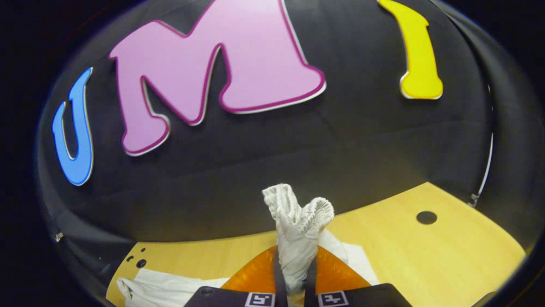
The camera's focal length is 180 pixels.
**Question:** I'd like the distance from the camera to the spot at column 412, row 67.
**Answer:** About 22.9 centimetres.

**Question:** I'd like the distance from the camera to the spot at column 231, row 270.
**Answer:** About 30.3 centimetres.

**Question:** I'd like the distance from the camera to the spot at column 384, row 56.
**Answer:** About 22.8 centimetres.

